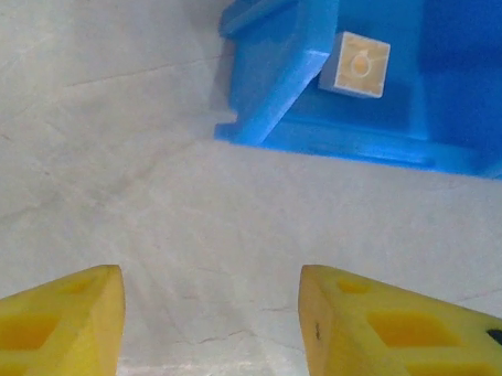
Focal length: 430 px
lateral move to align with the cream lego @ (355, 65)	Right 8.4 cm
the cream lego @ (355, 65) offset from the gripper tips along pointing direction	16.9 cm
